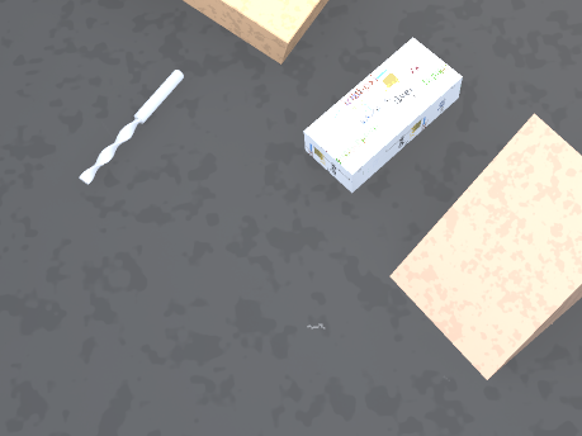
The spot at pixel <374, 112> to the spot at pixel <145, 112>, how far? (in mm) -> 92 mm.
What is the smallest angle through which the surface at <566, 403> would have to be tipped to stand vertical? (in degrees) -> 90°.
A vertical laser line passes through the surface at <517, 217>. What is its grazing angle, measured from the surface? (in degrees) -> 54°.
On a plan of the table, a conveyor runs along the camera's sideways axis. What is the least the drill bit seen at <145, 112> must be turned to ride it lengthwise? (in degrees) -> 54°.
